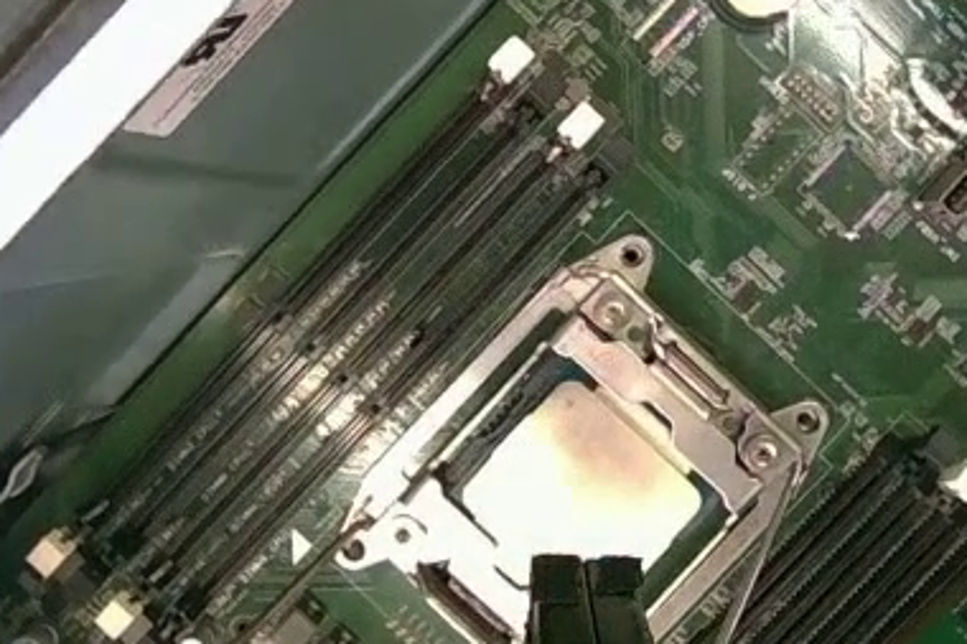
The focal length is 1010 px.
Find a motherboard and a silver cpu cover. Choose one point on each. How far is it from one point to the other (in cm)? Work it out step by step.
Motherboard: pixel (739, 276), depth ≈ 23.3 cm
Silver cpu cover: pixel (591, 436), depth ≈ 22.5 cm
Difference across the image ≈ 4.9 cm
Depth difference = 23.3 − 22.5 = 0.8 cm
Total distance = √(difference across the image² + depth difference²) = √(4.9² + 0.8²) = 5.0 cm
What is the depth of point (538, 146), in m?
0.231
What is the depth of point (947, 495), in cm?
21.9
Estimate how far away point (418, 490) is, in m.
0.227
